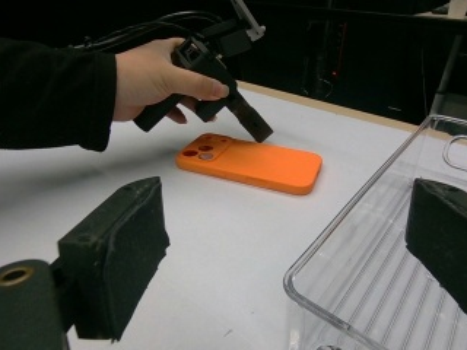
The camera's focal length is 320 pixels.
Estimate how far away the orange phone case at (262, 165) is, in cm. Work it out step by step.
Physical size ≈ 15.1 cm
Edges: (182, 149), (317, 176)
Size in the image = √((317 − 182)² + (176 − 149)²) = 138 px
Depth = focal length × physical size ÷ size in the image = 320 × 15.1 ÷ 138 = 35.0 cm
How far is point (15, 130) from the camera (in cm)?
25.4
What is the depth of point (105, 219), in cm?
6.9
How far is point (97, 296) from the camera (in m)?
0.063
